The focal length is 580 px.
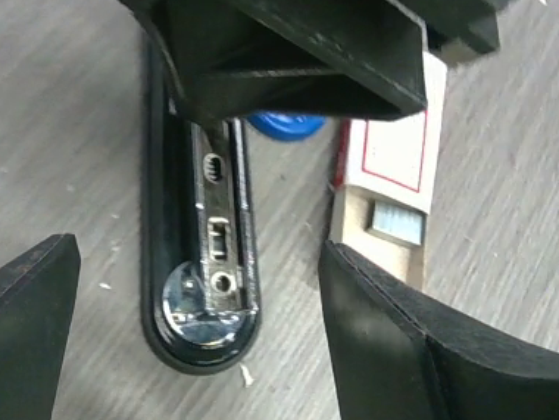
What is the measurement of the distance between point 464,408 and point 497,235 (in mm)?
192

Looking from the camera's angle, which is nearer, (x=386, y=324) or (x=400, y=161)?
(x=386, y=324)

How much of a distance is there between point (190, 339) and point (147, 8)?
0.117 m

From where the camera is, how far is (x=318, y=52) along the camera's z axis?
0.344 feet

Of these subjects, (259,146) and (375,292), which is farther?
(259,146)

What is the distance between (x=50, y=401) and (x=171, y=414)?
7.4 cm

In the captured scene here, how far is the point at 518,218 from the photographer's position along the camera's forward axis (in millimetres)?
257

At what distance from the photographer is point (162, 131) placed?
0.204 m

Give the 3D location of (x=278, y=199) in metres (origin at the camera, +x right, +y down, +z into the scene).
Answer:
(-0.001, -0.004, 0.223)

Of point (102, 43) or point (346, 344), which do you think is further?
point (102, 43)

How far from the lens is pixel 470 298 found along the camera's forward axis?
239 millimetres

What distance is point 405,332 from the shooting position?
0.091 m

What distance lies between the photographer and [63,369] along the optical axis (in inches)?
7.16

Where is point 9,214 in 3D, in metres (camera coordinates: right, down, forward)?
(-0.092, 0.002, 0.188)

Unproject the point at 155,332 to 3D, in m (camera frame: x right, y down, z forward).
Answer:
(-0.041, 0.040, 0.188)

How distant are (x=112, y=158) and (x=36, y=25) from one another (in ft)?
0.199

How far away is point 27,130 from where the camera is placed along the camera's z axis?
197 mm

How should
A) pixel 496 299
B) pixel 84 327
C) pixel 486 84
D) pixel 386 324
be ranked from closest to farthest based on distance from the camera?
1. pixel 386 324
2. pixel 84 327
3. pixel 496 299
4. pixel 486 84

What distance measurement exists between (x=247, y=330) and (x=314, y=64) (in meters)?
0.105

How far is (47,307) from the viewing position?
11.7 centimetres

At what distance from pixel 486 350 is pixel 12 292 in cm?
7.6

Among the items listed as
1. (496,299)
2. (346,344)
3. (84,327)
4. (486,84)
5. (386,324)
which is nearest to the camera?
(386,324)

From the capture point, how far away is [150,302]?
19.0 centimetres
